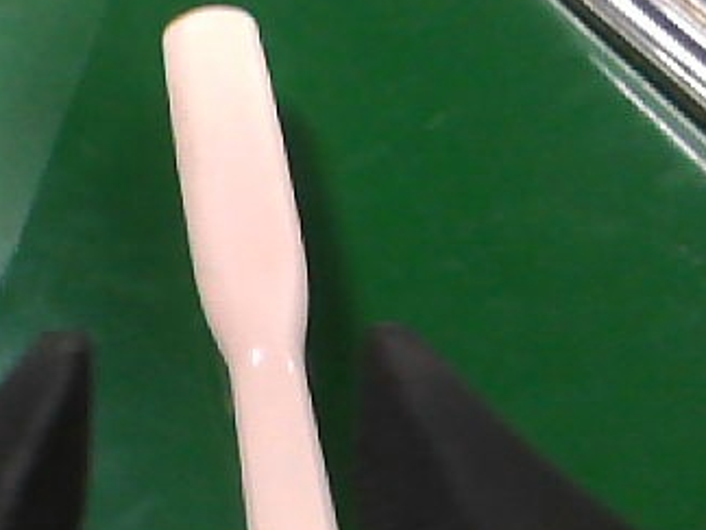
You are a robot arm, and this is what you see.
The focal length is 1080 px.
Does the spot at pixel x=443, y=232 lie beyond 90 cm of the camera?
No.
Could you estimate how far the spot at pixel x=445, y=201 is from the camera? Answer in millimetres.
Close to 439 mm.
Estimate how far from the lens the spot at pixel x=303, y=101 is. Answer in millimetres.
Estimated at 460 mm.
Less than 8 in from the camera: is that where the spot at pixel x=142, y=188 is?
No.
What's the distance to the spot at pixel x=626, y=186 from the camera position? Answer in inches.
Its depth is about 17.6 in.
